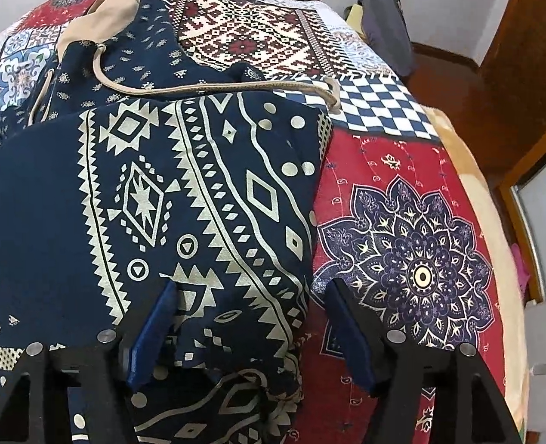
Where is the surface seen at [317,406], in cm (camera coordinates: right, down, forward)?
(2.2, 8.4, 9.9)

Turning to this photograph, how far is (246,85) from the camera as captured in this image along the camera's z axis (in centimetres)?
14.9

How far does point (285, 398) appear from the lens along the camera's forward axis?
95 mm

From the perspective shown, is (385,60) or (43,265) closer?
(43,265)

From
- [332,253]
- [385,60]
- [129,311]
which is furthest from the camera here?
[385,60]

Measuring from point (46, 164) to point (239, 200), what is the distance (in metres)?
0.138

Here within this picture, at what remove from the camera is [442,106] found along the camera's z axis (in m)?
1.003

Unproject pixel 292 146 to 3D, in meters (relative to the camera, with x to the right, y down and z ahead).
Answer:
(0.011, -0.041, 0.140)

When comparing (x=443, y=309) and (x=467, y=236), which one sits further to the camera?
(x=467, y=236)

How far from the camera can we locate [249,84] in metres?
0.149

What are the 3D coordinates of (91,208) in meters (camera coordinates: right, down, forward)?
(-0.102, -0.008, 0.125)

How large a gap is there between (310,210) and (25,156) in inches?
7.94

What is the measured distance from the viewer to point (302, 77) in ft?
0.770

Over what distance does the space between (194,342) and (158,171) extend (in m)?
0.089

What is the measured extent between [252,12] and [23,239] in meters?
0.393

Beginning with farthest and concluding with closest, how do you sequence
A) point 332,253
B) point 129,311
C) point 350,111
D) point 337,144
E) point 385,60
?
point 385,60 > point 350,111 > point 337,144 > point 332,253 > point 129,311

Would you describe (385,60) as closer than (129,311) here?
No

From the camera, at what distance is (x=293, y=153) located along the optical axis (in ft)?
0.450

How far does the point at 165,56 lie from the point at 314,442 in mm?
273

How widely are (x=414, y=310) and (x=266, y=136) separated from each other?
0.393 ft

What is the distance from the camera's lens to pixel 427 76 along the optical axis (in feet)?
3.609

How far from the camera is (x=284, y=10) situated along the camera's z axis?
317 mm

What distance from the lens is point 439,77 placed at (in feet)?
3.651
